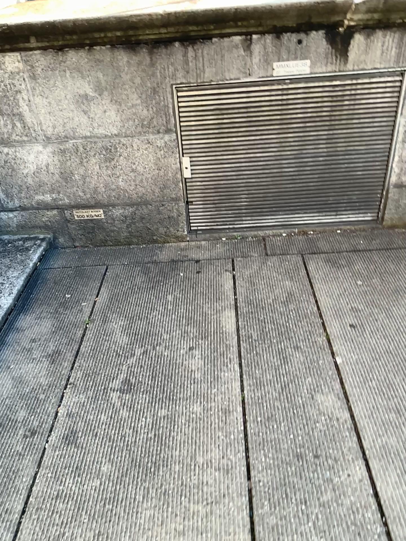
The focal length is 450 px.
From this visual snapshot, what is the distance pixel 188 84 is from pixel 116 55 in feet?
1.24

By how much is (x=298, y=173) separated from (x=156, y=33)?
1042 millimetres

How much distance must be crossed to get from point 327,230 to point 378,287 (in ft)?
1.83

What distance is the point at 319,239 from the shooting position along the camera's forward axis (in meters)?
2.70

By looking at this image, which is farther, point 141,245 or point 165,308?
point 141,245

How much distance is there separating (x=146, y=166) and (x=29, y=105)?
0.68 m

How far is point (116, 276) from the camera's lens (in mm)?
2574

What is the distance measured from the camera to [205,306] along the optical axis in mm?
2295

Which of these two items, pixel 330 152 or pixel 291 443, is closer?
pixel 291 443

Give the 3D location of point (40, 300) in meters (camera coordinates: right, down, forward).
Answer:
(-0.88, 0.19, 2.43)

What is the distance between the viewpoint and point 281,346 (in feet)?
6.59

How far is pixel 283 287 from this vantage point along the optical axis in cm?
237

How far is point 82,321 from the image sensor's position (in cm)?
226

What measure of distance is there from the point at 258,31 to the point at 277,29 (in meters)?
0.09

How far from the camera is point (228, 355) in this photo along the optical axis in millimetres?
1990

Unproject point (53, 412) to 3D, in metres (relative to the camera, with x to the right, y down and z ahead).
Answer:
(-0.60, 0.59, 1.80)

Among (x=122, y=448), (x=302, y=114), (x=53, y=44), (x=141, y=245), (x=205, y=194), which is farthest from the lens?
(x=141, y=245)

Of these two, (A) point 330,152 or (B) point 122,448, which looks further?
(A) point 330,152

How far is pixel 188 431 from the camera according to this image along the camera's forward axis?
1.67 meters

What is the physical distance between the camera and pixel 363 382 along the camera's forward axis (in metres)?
1.80

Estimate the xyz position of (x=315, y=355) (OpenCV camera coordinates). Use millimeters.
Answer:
(493, 394, 1950)

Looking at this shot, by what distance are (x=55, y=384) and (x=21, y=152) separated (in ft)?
4.43

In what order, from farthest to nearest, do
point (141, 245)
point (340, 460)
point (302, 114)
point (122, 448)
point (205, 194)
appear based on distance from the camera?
1. point (141, 245)
2. point (205, 194)
3. point (302, 114)
4. point (122, 448)
5. point (340, 460)
